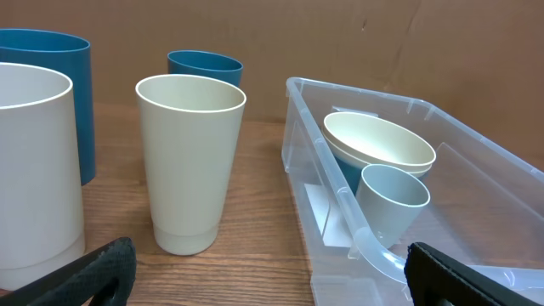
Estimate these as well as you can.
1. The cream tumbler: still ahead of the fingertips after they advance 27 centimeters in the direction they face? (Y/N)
N
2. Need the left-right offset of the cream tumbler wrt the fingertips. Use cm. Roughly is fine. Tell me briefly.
My estimate is 7 centimeters to the left.
